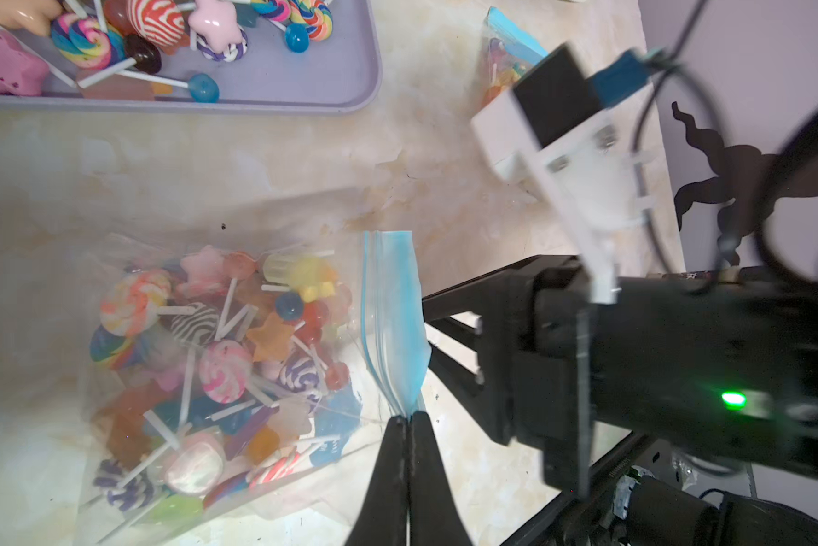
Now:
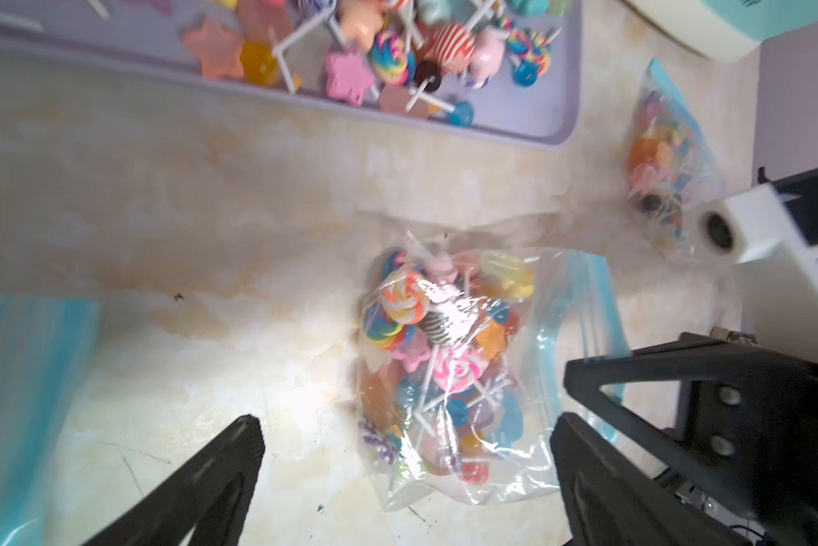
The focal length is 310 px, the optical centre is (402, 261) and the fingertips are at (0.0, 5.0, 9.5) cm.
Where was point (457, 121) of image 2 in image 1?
[198, 98]
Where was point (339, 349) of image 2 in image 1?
[73, 381]
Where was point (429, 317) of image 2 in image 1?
[172, 321]
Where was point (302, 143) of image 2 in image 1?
out of view
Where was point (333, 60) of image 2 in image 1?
out of view
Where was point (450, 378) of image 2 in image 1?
[218, 387]
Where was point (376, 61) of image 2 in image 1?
[62, 46]
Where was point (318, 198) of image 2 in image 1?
[10, 209]
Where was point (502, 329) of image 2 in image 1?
[289, 325]
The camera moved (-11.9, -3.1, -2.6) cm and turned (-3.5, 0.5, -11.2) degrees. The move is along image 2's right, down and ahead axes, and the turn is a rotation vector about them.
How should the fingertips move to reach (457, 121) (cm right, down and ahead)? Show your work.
Same point in image 1: (198, 98)
Lens distortion: small
Without the rotation = (198, 98) rotated by (3.5, -0.5, 11.2) degrees = (225, 33)
Parallax in x = 225 - 457 = -232 px
Pixels from centre = 225 - 402 = -177 px
Depth = (focal length * move right - pixels from centre * move ahead) / parallax = (310 * (-11.9) - (-177) * (-2.6)) / (-232) = (-3689 - 460.2) / (-232) = -4149.2 / (-232) = 17.9 cm
Right of the camera ≈ 3.2 cm
Down from the camera ≈ -7.6 cm
From the fingertips = (right, down, depth) - fingertips = (3.2, -7.6, 17.9) - (0.0, 5.0, 9.5) = (3.2, -12.6, 8.4) cm
Would closing now pinch that exact spot? no
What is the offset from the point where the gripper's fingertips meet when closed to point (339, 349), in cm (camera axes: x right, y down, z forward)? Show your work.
Same point in image 1: (73, 381)
Lens distortion: small
Without the rotation = (73, 381) rotated by (3.5, -0.5, 11.2) degrees = (57, 295)
Parallax in x = 57 - 339 = -282 px
Pixels from centre = 57 - 402 = -345 px
Depth = (focal length * move right - pixels from centre * move ahead) / parallax = (310 * (-11.9) - (-345) * (-2.6)) / (-282) = (-3689 - 897) / (-282) = -4586 / (-282) = 16.3 cm
Right of the camera ≈ -3.3 cm
Down from the camera ≈ 4.3 cm
From the fingertips = (right, down, depth) - fingertips = (-3.3, 4.3, 16.3) - (0.0, 5.0, 9.5) = (-3.3, -0.7, 6.8) cm
Would closing now pinch that exact spot? no
